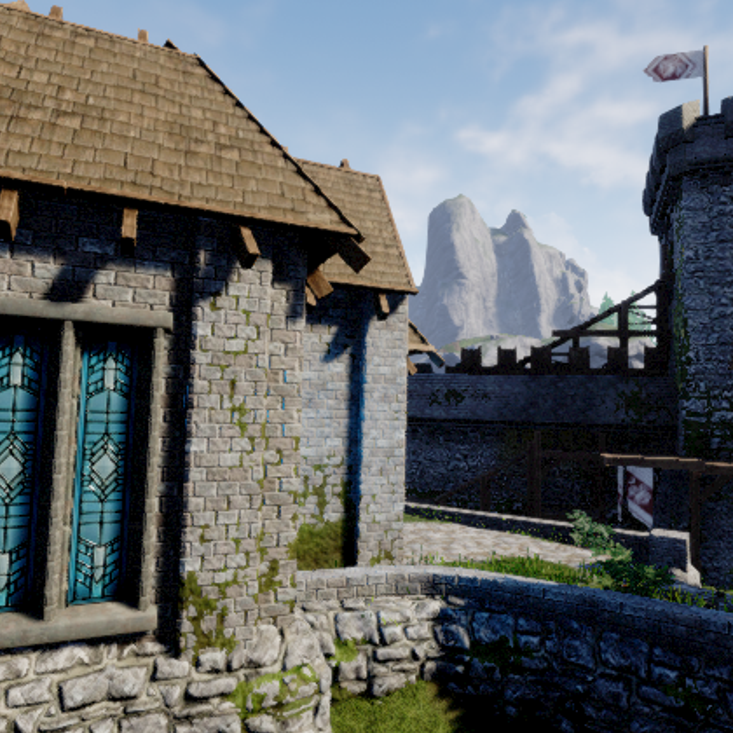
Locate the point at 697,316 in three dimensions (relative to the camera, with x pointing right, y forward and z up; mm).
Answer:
(16014, 26658, 2392)

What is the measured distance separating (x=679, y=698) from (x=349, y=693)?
475 cm

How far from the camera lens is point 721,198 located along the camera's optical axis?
2666 centimetres

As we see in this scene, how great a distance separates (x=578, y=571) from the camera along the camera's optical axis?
11505mm

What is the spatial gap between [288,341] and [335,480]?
14.0 feet

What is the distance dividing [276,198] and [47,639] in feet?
20.0

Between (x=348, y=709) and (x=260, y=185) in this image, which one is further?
(x=348, y=709)

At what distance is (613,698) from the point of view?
8.05m

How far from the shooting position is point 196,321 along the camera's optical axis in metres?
7.24

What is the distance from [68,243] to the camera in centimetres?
692

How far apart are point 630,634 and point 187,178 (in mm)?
9139

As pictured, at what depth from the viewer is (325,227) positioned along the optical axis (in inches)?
301

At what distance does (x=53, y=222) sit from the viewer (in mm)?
6866

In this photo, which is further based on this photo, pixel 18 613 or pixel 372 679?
pixel 372 679

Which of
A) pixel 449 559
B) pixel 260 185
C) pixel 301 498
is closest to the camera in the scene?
pixel 260 185

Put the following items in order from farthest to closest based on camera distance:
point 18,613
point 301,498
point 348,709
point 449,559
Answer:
point 449,559
point 301,498
point 348,709
point 18,613

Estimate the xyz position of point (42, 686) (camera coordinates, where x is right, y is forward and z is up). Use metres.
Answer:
(-3.58, 6.25, -3.55)

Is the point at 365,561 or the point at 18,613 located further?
the point at 365,561

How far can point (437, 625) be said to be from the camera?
9289mm

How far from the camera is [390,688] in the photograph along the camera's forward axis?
8.74 meters

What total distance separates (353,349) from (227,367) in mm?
4446

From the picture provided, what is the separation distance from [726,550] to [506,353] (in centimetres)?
1429

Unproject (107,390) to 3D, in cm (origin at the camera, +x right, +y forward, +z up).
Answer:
(-326, 711, -30)
